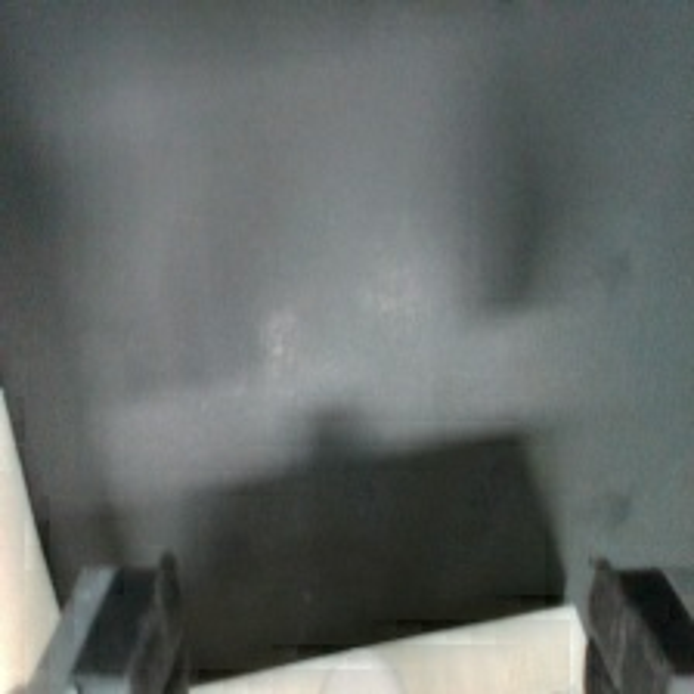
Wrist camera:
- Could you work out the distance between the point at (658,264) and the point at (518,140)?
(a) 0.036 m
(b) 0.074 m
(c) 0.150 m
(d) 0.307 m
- a
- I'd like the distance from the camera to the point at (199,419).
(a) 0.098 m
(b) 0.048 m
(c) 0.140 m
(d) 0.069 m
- a
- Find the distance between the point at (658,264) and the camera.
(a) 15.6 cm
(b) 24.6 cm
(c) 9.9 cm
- c
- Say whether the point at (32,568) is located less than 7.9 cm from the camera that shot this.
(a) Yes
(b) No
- b
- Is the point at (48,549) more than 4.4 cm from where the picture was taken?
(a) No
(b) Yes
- b
